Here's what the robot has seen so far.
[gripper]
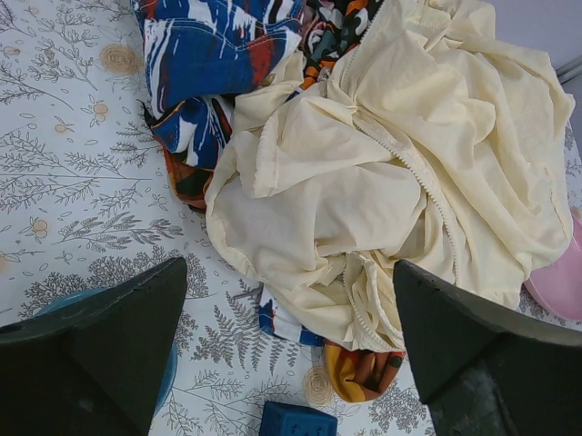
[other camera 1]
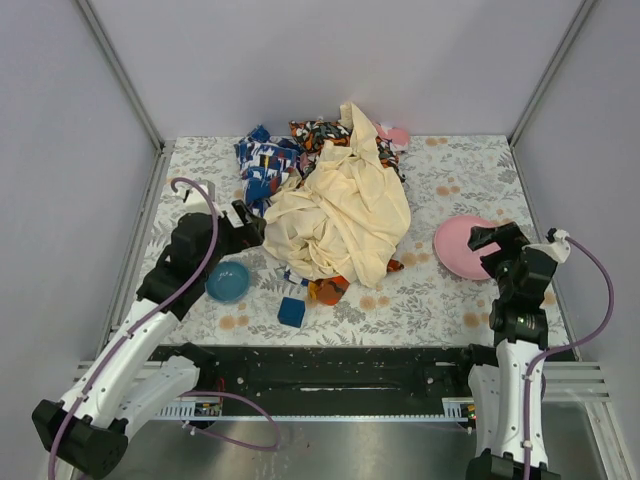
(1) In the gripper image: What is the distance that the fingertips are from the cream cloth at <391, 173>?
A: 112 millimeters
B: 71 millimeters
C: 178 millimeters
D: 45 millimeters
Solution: C
